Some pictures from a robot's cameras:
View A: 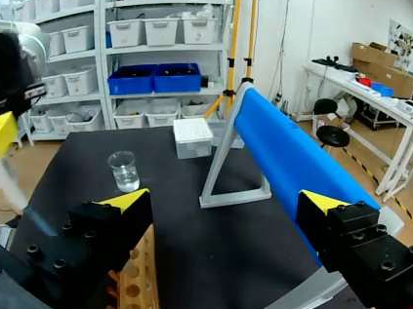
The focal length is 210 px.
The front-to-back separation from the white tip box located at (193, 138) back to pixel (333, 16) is 4.6 feet.
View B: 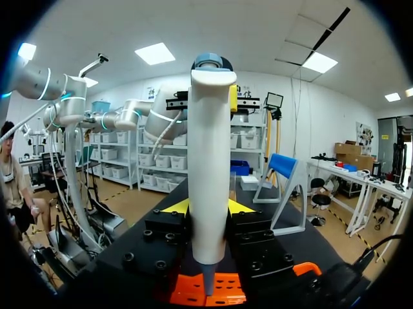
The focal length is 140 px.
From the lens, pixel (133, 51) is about 5.5 feet away.
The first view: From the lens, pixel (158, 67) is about 6.6 feet away.
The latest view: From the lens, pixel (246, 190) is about 2.8 feet away.
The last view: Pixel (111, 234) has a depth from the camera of 2.5 feet.
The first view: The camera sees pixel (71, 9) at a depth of 3.9 feet.
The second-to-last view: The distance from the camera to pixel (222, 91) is 6.1 feet.
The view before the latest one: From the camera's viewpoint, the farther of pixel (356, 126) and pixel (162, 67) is pixel (356, 126).
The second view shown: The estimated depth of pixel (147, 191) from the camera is 8.1 feet.
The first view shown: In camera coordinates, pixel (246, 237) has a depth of 1.3 feet.
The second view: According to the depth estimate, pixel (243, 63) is 7.4 feet from the camera.
